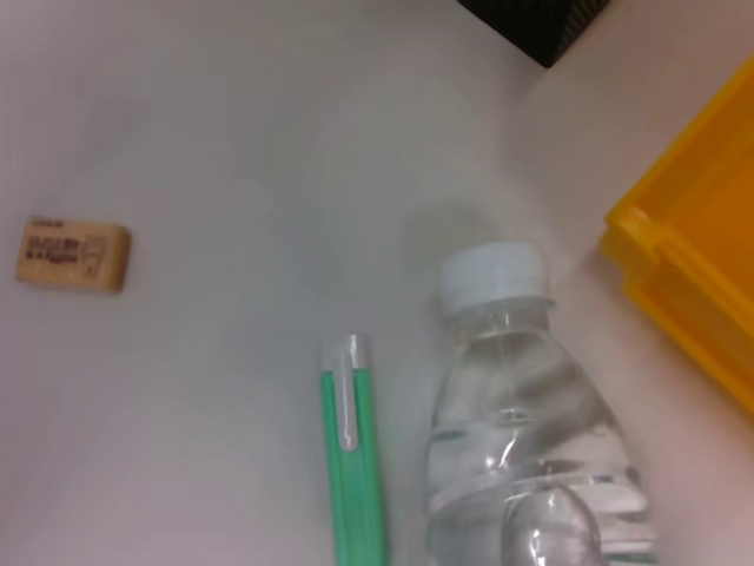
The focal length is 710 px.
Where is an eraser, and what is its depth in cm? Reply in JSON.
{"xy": [74, 255], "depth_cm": 23.6}
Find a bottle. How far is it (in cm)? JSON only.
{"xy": [530, 438], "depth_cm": 20.0}
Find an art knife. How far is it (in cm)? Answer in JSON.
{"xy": [355, 461], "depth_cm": 21.8}
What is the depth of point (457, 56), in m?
0.259
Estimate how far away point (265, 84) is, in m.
0.260
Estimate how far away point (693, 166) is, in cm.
16.5
